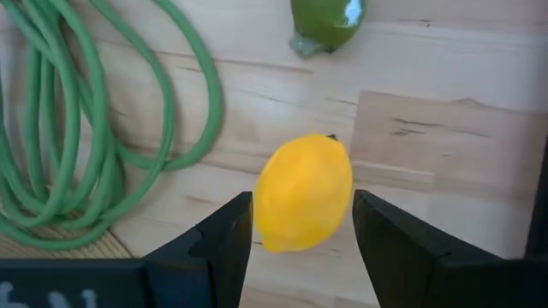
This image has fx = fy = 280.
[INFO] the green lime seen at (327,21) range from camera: 14.8 centimeters.
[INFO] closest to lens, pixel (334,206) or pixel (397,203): Pixel (334,206).
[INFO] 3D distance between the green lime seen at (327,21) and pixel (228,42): 7.4 centimeters.
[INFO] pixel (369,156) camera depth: 17.3 centimeters.
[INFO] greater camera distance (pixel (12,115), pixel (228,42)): Pixel (12,115).
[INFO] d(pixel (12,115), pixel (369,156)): 28.9 centimeters.
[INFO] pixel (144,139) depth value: 20.4 centimeters.
